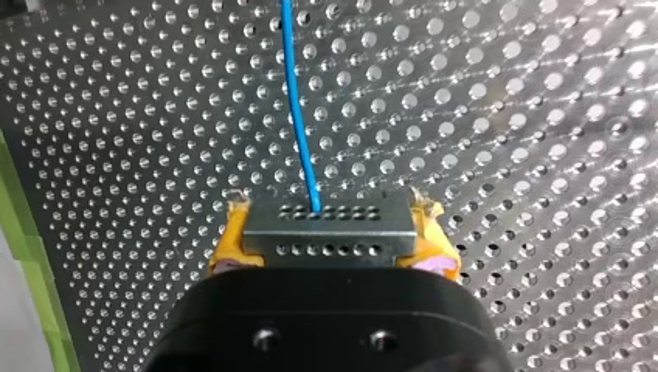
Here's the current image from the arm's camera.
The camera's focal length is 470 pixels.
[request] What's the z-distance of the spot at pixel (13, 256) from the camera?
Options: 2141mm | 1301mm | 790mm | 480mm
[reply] 480mm
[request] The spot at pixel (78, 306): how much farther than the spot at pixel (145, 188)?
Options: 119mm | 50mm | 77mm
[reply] 77mm
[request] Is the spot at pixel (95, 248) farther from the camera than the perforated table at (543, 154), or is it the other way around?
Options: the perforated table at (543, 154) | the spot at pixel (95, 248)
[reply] the spot at pixel (95, 248)
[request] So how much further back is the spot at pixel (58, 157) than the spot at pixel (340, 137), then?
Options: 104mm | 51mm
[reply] 104mm
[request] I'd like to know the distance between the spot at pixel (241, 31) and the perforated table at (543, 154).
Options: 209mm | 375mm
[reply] 209mm
